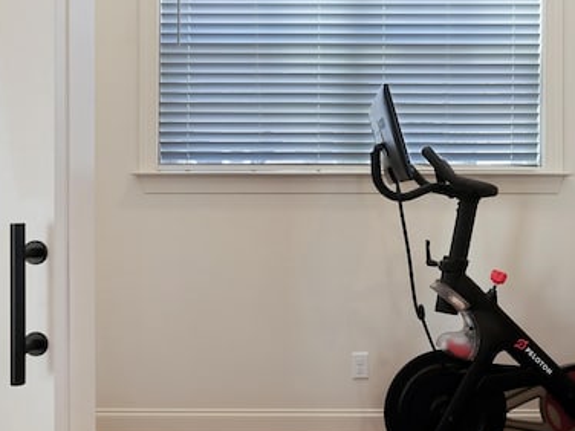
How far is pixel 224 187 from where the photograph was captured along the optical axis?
2.34m

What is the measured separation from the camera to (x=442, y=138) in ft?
7.29

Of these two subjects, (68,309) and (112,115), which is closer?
(68,309)

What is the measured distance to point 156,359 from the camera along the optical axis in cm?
243

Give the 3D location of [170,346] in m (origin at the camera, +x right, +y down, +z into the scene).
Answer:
(-0.52, 0.59, 2.42)

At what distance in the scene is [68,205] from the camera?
42.9 inches

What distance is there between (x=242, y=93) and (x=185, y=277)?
875mm

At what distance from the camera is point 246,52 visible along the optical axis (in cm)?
231

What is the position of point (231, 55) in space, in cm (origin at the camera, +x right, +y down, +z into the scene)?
(-25, -73, 232)

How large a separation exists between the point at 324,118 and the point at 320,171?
25 centimetres

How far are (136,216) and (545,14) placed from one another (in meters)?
2.06

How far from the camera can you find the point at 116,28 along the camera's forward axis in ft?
7.76

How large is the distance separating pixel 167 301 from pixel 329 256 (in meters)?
0.77

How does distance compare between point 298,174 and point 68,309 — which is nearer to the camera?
point 68,309

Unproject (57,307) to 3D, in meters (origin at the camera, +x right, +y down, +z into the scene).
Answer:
(-0.45, 0.18, 1.09)

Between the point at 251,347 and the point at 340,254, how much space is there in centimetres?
58

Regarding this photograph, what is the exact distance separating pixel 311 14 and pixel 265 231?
1009 millimetres

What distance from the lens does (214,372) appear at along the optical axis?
7.85 feet

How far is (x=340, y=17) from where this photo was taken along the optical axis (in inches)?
87.9

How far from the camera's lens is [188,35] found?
2.34 m
